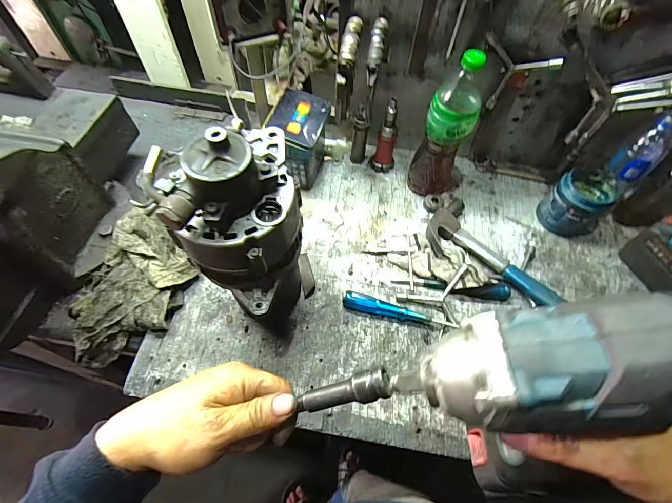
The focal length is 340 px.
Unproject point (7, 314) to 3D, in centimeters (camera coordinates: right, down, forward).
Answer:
(-48.9, 9.4, 50.9)

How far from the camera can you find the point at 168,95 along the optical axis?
2.741ft

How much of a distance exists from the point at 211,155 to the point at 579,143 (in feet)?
1.966

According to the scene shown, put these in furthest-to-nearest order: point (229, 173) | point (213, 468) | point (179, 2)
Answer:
1. point (213, 468)
2. point (179, 2)
3. point (229, 173)

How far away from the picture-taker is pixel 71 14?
6.397ft

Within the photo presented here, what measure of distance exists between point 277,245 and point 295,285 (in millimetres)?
215

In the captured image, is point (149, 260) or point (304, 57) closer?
point (149, 260)

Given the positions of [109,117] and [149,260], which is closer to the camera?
[149,260]

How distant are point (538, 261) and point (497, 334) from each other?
0.527 meters

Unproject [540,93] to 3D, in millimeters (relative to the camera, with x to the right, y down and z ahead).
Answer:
(360, -277, 601)

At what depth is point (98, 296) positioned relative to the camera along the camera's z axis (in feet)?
1.771

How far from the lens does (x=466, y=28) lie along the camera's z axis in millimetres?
525

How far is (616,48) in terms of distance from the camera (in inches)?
20.35

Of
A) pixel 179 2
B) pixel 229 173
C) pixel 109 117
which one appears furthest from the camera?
pixel 179 2

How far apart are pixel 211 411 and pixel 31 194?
1.513 ft

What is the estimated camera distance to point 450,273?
1.866ft

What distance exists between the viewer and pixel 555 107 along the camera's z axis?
618 millimetres

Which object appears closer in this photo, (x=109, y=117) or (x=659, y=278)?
(x=659, y=278)

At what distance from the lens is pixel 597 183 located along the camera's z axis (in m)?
0.623

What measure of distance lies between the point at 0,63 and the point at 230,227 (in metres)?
0.865

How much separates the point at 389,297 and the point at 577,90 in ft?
1.563

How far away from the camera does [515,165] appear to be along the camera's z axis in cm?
75.7

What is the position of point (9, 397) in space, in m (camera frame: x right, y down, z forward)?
(-1.192, 0.535, 1.248)
